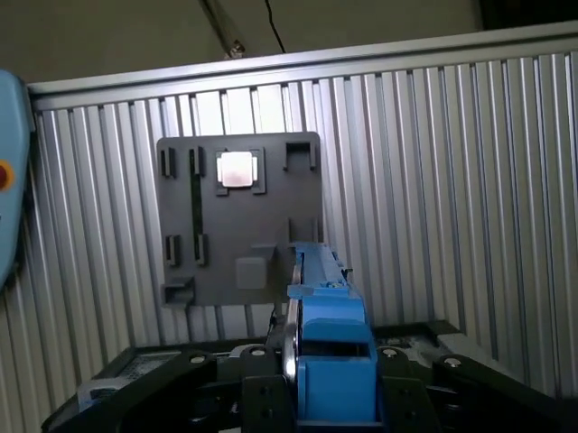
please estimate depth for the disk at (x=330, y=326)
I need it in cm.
10.2
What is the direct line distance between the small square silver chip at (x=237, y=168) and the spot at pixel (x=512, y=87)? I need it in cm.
36.3
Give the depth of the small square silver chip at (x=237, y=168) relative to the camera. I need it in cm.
43.1
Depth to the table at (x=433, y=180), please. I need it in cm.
45.1
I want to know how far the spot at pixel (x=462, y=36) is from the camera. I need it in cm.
43.8
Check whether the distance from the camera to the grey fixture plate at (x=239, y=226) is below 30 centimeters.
Nope.
